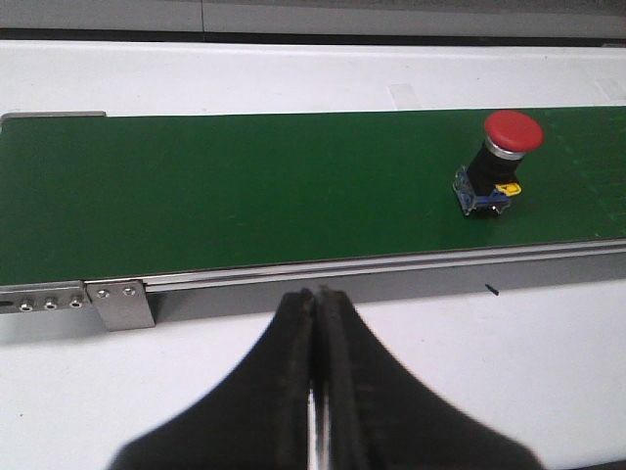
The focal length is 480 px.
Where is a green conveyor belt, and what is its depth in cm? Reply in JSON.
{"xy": [108, 196], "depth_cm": 34.2}
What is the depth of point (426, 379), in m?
0.36
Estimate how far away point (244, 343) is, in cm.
36.1
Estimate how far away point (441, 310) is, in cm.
39.6
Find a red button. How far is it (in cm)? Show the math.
Position in the image: (514, 131)
Opposite edges: (485, 121), (542, 141)
Size in pixels = √((542 − 485)² + (141 − 121)²) = 60 px
True size ≈ 3.8 cm
Distance from the camera = focal length × true size / size in pixels = 480 × 3.8 / 60 = 30.4 cm
